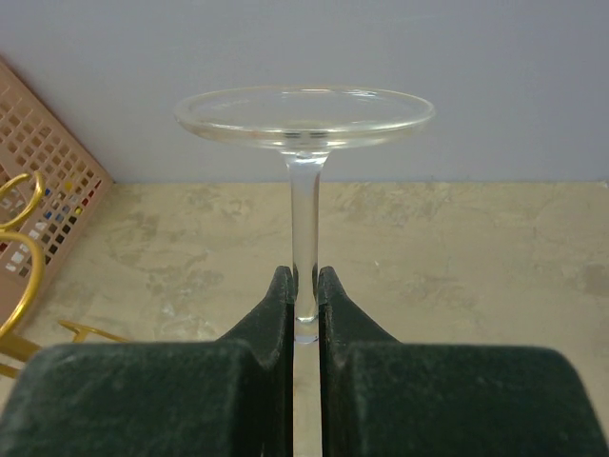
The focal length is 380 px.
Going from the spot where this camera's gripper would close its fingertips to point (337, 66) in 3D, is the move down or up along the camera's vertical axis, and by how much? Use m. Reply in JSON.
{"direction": "up", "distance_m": 0.215}

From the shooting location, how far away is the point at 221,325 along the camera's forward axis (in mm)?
493

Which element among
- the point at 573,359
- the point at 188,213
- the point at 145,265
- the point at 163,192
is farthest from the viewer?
the point at 163,192

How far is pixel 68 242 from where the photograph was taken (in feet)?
2.10

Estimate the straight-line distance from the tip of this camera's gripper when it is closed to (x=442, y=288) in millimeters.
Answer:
346

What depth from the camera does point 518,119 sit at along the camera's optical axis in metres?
0.45

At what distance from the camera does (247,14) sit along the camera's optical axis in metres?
0.41

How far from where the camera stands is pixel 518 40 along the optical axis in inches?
14.83

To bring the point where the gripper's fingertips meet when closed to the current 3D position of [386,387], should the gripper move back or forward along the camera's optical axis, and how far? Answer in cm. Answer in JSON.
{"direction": "back", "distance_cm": 11.7}

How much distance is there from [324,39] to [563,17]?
237 mm

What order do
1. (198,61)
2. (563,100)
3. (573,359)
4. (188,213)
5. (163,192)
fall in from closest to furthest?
(573,359) < (563,100) < (198,61) < (188,213) < (163,192)

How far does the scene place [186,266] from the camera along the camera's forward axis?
0.57m

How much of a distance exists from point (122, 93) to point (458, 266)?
531 mm

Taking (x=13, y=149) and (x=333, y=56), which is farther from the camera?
(x=13, y=149)

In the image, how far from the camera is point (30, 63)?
53.6 cm

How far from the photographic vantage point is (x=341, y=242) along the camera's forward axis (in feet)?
1.72

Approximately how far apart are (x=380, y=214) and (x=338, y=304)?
446mm

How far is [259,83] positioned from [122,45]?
0.18 meters

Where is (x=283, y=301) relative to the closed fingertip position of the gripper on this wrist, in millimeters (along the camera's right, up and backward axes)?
(-7, -3, 46)

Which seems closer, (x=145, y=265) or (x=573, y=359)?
(x=573, y=359)

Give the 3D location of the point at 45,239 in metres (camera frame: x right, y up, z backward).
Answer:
(-0.433, -0.009, -0.601)

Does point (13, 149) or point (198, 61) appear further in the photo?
point (13, 149)

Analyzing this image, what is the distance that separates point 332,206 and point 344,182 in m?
0.05

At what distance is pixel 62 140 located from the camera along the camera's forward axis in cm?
62.7

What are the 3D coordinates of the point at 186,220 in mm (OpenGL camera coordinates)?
(-208, 22, -622)

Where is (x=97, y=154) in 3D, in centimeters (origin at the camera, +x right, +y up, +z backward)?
(-39.1, 14.5, -67.9)

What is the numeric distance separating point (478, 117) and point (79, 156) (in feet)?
2.13
